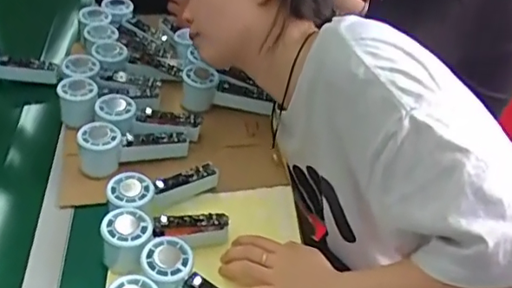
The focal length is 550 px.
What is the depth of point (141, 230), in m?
0.639
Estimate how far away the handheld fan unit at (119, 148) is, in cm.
77.6
